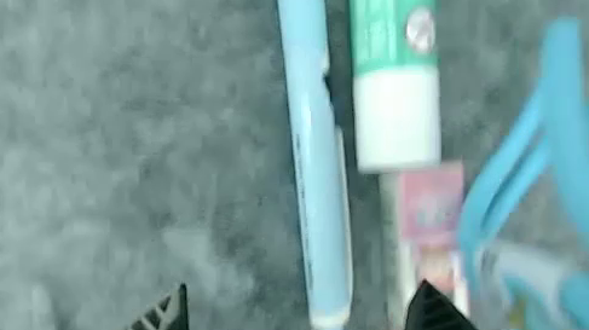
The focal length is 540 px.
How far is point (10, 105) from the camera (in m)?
0.130
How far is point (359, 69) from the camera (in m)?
0.131
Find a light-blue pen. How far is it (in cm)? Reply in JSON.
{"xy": [315, 160], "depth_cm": 13.3}
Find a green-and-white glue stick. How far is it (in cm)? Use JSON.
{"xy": [393, 51], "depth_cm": 12.5}
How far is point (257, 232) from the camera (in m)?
0.138
